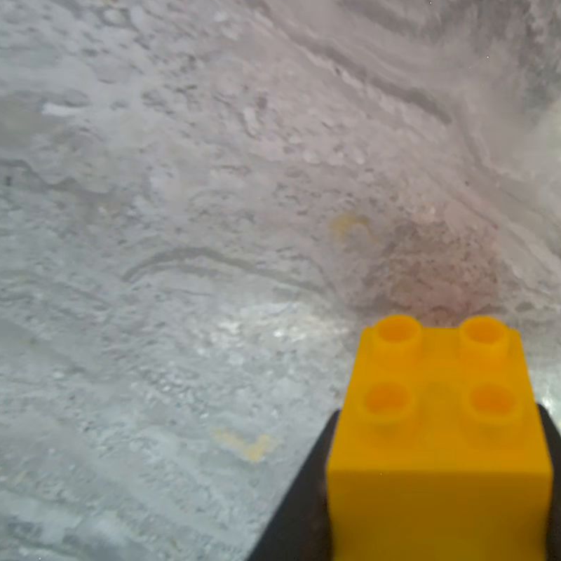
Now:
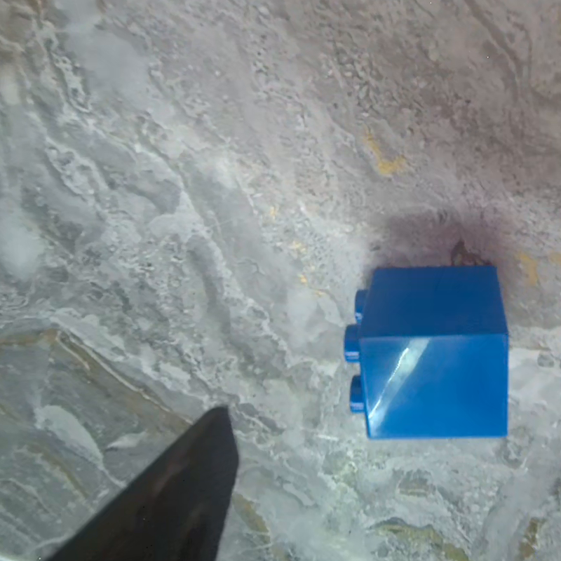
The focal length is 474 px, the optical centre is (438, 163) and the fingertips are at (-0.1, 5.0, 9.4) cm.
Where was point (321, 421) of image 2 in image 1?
out of view
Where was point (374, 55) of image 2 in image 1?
[178, 359]
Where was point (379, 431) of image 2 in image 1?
out of view
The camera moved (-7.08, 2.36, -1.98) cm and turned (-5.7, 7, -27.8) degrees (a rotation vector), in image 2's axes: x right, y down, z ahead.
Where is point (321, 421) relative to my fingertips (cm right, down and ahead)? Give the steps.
In image 1: out of view, so can't triangulate
Estimated depth ~ 16.7 cm
Right of the camera ~ -4.1 cm
Down from the camera ~ 8.6 cm
From the fingertips = (right, down, depth) - fingertips = (-4.1, 8.6, 16.7) - (-0.1, 5.0, 9.4) = (-4.0, 3.6, 7.3) cm
Between the fingers? no
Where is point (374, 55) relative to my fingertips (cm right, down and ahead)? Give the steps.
In image 1: (178, 359)
Lens distortion: small
Corrected for the turn = (178, 359) rotated by (5.7, -7, 27.8) degrees = (49, 157)
Disparity in x = 49 - 374 = -325 px
Pixels from centre = 49 - 438 = -389 px
Depth = (focal length * move right - pixels from centre * move ahead) / disparity = (474 * (-7.08) - (-389) * (-1.98)) / (-325) = (-3355.92 - 770.22) / (-325) = -4126.14 / (-325) = 12.7 cm
Right of the camera ~ -1.7 cm
Down from the camera ~ -2.7 cm
From the fingertips = (right, down, depth) - fingertips = (-1.7, -2.7, 12.7) - (-0.1, 5.0, 9.4) = (-1.6, -7.7, 3.3) cm
Between the fingers? no
